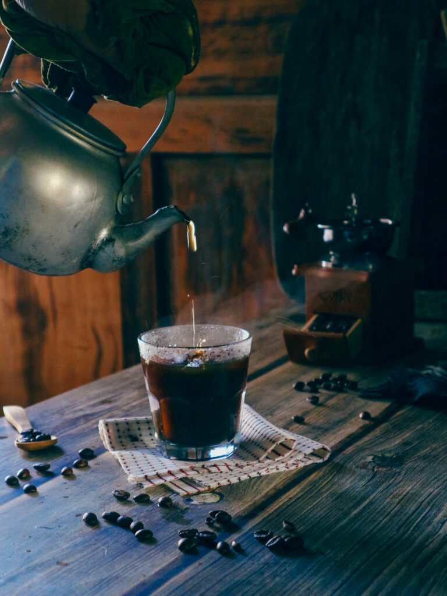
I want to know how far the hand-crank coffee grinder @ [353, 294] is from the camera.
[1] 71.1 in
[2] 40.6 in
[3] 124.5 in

[2] 40.6 in

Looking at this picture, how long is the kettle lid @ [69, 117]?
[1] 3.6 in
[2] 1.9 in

[1] 3.6 in

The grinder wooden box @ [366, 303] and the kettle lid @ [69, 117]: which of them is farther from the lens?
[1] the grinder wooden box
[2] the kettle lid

[1] the grinder wooden box

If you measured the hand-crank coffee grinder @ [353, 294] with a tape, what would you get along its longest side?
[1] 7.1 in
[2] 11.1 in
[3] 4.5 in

[1] 7.1 in

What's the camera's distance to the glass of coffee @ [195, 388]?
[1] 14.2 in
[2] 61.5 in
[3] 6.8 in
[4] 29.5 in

[4] 29.5 in

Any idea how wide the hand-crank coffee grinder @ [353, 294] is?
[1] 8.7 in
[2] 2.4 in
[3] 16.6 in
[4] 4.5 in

[4] 4.5 in

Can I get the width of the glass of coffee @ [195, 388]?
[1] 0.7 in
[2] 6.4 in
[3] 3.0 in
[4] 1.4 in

[3] 3.0 in

